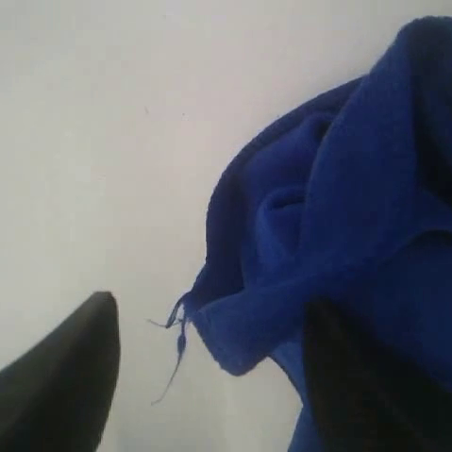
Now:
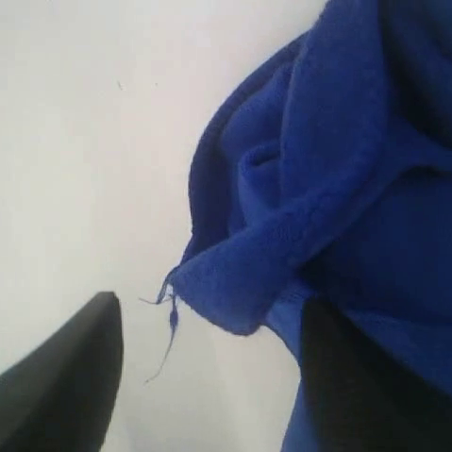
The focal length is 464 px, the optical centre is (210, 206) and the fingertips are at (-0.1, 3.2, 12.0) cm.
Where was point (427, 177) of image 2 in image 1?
[442, 241]
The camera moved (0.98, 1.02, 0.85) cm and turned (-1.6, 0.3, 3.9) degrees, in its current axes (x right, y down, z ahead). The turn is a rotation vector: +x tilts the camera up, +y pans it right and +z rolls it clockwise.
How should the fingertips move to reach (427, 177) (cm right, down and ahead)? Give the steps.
In image 1: (442, 241)
Lens distortion: small
Corrected for the turn = (442, 241) rotated by (1.6, -0.3, -3.9) degrees = (440, 212)
Parallax in y = 212 − 177 = 35 px
Pixels from centre = 212 − 206 = 6 px
Depth = (focal length × move down − pixels from centre × move ahead) ÷ parallax = (464 × 1.02 − 6 × 0.85) ÷ 35 = (473.28 − 5.1) ÷ 35 = 468.18 ÷ 35 = 13.4 cm
Right of the camera = (x − centre x) × depth ÷ focal length = (427 − 210) × 13.4 ÷ 464 = 6.3 cm
Down from the camera = (y − centre y) × depth ÷ focal length = (177 − 206) × 13.4 ÷ 464 = -0.8 cm
Offset = (right, down, depth) − fingertips = (6.3, -0.8, 13.4) − (-0.1, 3.2, 12.0) = (6.4, -4.0, 1.4) cm
Is that point where the fingertips would close? no
